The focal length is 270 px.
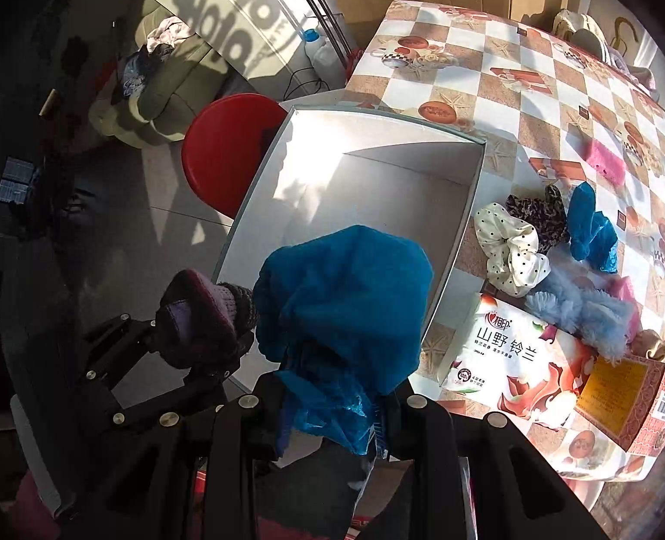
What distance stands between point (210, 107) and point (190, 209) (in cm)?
86.0

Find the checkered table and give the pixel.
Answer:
(526,99)

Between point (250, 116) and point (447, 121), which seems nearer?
point (447, 121)

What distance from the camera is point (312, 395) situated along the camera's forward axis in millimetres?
83

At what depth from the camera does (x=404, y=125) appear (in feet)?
0.729

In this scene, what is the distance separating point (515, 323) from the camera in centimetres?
19.1

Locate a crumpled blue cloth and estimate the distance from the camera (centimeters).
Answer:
(343, 298), 8.5 centimeters

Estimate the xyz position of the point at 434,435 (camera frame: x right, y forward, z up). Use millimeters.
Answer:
(27, 58, -44)

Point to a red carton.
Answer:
(625,401)

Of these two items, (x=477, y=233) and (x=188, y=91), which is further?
(x=188, y=91)

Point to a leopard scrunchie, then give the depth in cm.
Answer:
(538,211), 22.5 cm

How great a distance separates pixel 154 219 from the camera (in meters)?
1.318

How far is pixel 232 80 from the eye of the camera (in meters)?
1.206

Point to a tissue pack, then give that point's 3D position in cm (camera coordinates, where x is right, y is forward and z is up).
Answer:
(517, 368), at (16.4, 18.3, -8.4)

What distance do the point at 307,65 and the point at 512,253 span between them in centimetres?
115.7

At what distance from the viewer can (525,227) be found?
19.2 cm

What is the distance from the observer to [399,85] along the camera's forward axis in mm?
321

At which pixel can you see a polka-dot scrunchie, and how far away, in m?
[512,255], 0.192 m

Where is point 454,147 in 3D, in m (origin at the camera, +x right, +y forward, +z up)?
(0.115, 0.217, 0.118)

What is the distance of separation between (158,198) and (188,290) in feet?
5.251

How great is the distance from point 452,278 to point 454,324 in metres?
0.051

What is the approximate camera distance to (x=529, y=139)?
252 millimetres
